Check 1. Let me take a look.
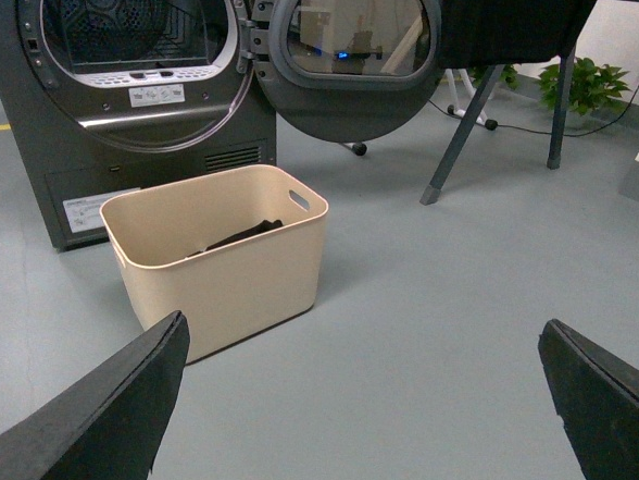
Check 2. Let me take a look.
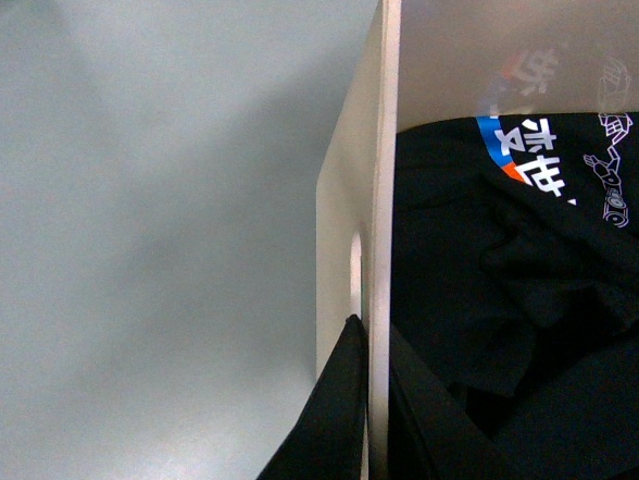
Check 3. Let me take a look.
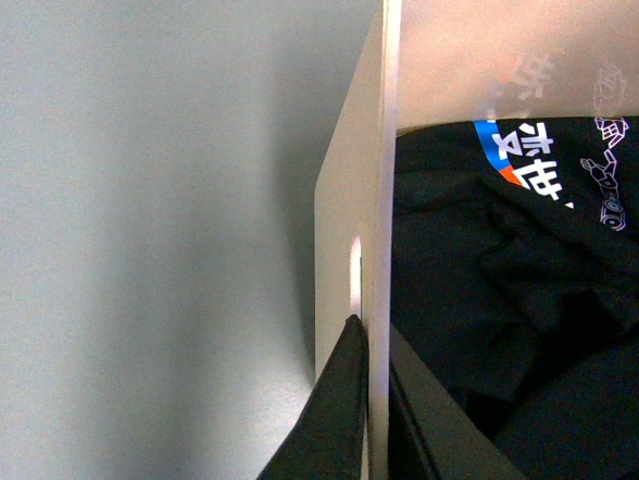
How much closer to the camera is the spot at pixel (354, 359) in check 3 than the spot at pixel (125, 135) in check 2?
26.5 cm
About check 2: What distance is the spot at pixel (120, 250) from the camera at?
About 33.0 cm
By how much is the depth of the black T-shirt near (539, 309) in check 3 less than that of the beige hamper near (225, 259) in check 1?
43.9 cm
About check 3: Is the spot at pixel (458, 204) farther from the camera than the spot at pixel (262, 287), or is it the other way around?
The spot at pixel (262, 287)
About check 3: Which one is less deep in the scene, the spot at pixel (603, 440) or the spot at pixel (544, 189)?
The spot at pixel (603, 440)
